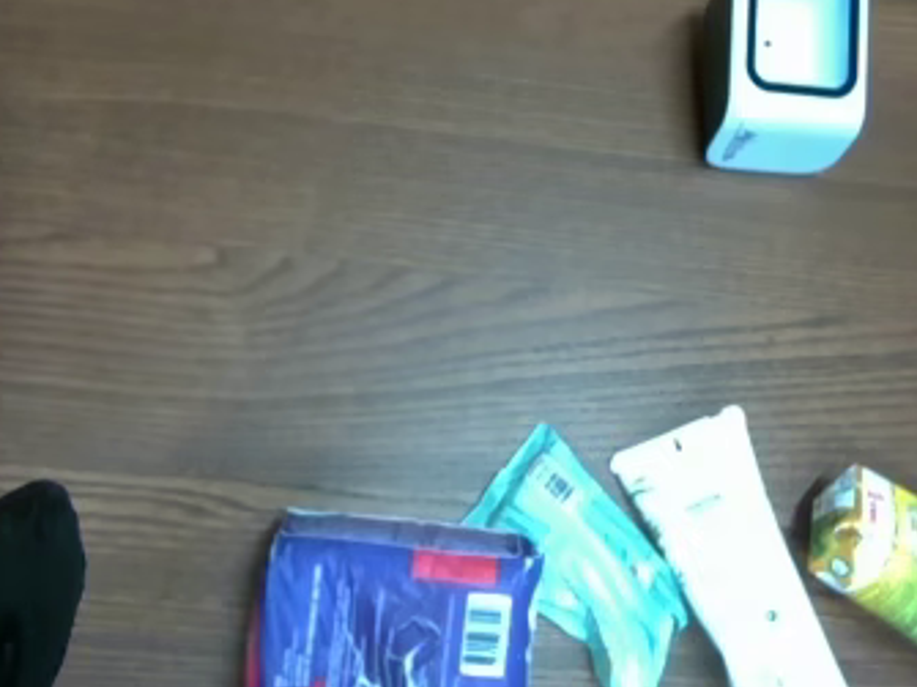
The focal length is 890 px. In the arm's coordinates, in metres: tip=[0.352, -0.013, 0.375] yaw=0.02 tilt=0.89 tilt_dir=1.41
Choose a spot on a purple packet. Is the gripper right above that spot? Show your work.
Purple packet: pixel (398, 598)
Where the gripper would land: (363, 585)
Offset right in the picture ≈ 0.016 m
Offset up in the picture ≈ -0.005 m
Picture right, in the arm's axes = (cos(yaw), sin(yaw)) = (cos(0.02), sin(0.02)) = (1.000, 0.020)
Picture up, in the arm's axes = (-sin(yaw), cos(yaw)) = (-0.020, 1.000)
Move = offset right * picture right + offset up * picture up = 0.016 * (1.000, 0.020) + (-0.005) * (-0.020, 1.000) = (0.016, -0.005) m
Goal = tip + move = (0.352, -0.013) + (0.016, -0.005) = (0.368, -0.018) m
Length of the move = sqrt(0.016^2 + (-0.005)^2) = 0.017 m
Lined up (within 0.02 m)? 0.017 < 0.02, so yes
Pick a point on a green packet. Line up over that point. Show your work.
Green packet: pixel (611, 600)
Where the gripper would land: (363, 585)
Offset right in the picture ≈ 0.122 m
Offset up in the picture ≈ -0.005 m
Picture right, in the arm's axes = (cos(yaw), sin(yaw)) = (cos(0.02), sin(0.02)) = (1.000, 0.020)
Picture up, in the arm's axes = (-sin(yaw), cos(yaw)) = (-0.020, 1.000)
Move = offset right * picture right + offset up * picture up = 0.122 * (1.000, 0.020) + (-0.005) * (-0.020, 1.000) = (0.122, -0.003) m
Goal = tip + move = (0.352, -0.013) + (0.122, -0.003) = (0.474, -0.016) m
Length of the move = sqrt(0.122^2 + (-0.003)^2) = 0.122 m
Lined up already (within 0.02 m)? 0.122 >= 0.02, so no
